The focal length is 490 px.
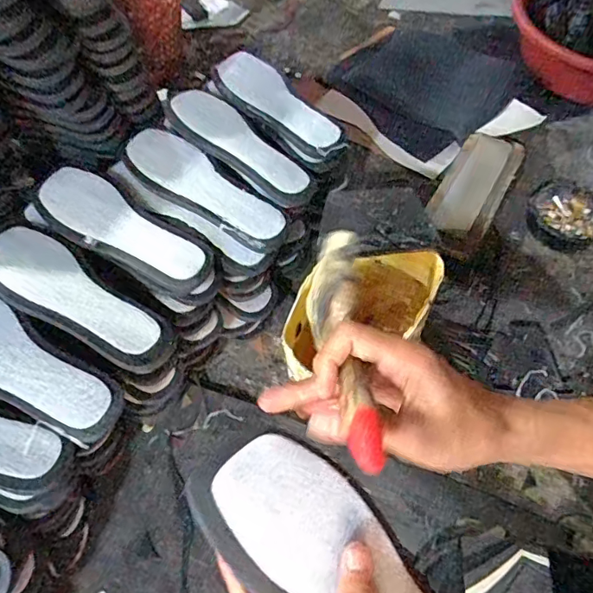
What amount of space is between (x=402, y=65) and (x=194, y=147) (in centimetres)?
47.1

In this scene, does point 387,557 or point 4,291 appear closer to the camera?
point 387,557

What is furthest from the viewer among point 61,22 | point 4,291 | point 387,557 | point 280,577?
point 61,22

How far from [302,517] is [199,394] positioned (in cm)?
31.8

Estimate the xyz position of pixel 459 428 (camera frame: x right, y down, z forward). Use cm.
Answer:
(9.5, 7.7, 28.8)

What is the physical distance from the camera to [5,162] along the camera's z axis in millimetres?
599

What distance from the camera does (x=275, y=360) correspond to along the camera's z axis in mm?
630

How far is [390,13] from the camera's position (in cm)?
99.7

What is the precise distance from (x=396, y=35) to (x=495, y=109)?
24.5cm

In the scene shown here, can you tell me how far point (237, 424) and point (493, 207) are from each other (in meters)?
0.459

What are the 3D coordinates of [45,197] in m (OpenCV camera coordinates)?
(-0.297, -0.117, 0.582)

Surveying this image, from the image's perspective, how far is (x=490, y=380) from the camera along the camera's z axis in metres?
0.601

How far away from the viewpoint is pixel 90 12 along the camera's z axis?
572mm

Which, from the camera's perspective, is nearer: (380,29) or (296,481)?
(296,481)

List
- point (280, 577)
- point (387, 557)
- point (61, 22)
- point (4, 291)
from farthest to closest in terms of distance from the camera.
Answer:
point (61, 22) > point (4, 291) > point (387, 557) > point (280, 577)

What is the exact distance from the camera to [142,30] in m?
0.805

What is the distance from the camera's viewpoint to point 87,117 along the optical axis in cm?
63.2

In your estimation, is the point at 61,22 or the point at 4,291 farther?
the point at 61,22

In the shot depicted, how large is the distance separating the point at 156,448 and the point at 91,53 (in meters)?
0.480

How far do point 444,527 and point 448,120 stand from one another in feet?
2.139

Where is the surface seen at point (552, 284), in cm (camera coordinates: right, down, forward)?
(34.4, -1.5, 66.6)

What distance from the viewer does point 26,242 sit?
21.40 inches

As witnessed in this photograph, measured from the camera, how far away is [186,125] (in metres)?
0.633
